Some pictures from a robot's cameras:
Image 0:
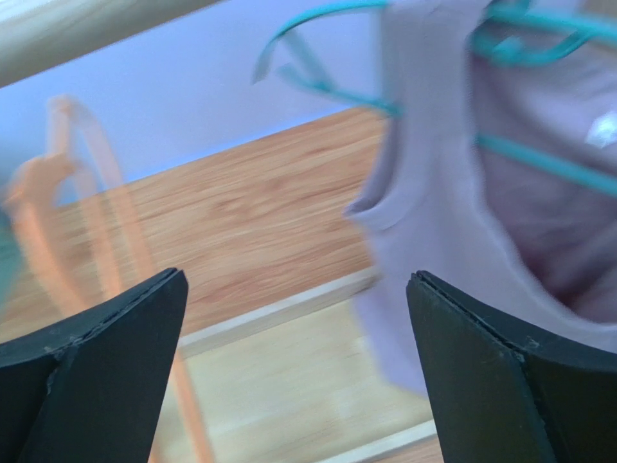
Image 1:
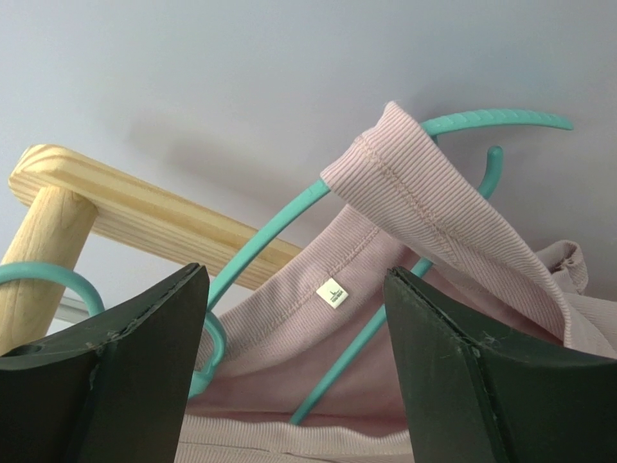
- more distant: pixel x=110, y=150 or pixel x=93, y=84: pixel x=110, y=150
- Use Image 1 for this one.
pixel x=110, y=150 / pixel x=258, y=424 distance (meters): 0.199
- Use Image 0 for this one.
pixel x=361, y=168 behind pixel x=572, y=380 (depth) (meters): 0.740
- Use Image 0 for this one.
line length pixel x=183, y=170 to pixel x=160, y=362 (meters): 0.811
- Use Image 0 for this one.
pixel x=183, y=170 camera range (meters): 0.888
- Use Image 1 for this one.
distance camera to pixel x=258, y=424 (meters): 0.209
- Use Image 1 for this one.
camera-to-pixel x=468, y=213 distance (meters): 0.167
